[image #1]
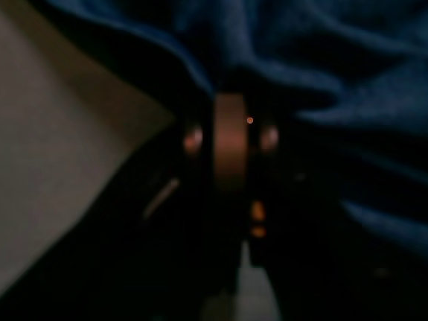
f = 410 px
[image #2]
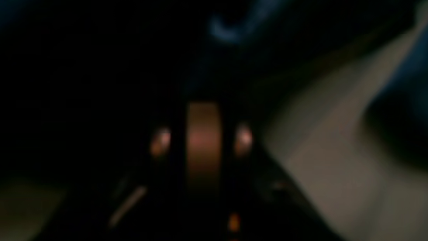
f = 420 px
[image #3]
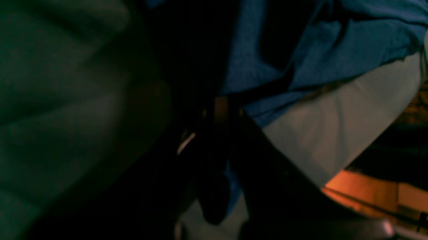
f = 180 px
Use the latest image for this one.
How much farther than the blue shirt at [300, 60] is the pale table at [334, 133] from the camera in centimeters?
5.5 cm.
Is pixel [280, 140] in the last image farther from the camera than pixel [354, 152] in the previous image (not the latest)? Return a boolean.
True
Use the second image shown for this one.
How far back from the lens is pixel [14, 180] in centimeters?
10.4 cm.
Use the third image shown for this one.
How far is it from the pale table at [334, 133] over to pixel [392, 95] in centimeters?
14.5 cm.
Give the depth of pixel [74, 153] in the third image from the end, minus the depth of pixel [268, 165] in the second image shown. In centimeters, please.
2.0 cm.
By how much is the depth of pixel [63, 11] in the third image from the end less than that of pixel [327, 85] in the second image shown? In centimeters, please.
2.1 cm.
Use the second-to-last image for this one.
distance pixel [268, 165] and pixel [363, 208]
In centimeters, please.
4.6 cm.
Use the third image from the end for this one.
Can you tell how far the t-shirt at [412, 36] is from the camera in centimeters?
11.7 cm.
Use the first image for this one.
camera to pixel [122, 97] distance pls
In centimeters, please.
10.9 cm.
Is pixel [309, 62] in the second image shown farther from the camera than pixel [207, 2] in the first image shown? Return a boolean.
True
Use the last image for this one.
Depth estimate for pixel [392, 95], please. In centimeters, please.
26.4 cm.
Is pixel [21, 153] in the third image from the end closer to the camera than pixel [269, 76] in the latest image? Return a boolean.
True
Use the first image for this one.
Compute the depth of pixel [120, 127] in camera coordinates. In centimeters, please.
11.0 cm.
